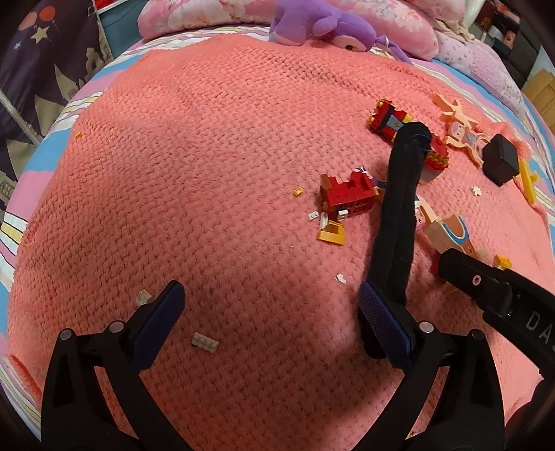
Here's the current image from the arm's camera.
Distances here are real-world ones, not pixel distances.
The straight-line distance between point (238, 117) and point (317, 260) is 14.6 cm.
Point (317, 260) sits 13.4 cm from the camera.
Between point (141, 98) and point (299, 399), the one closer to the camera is point (299, 399).
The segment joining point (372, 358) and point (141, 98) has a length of 33.3 cm.
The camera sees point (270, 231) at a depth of 13.9 cm.
